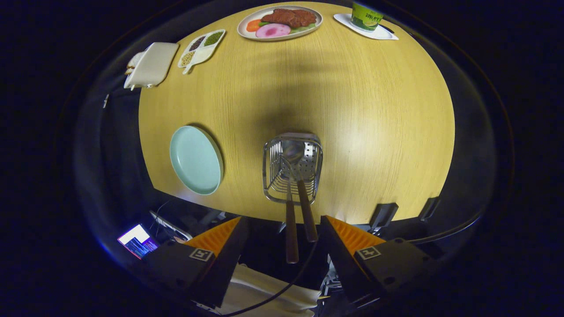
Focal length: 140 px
Let me know the depth of the pale green plate at (196, 159).
Answer: About 0.344 m
What's the z-distance of the wooden table at (374, 110) from the camera?
Answer: About 0.210 m
Tell me the distance from the viewpoint to the spot at pixel (341, 204).
Answer: About 0.291 m
Judge whether the spot at pixel (184, 141) lies more than 0.5 m away from the camera. Reply YES or NO.
Answer: NO
I'd like the distance from the camera to the spot at pixel (190, 243).
Answer: About 0.077 m
camera to the spot at pixel (191, 212) distance pls
Answer: About 1.084 m
From the camera, how far is the spot at pixel (387, 178)?
Answer: About 0.247 m
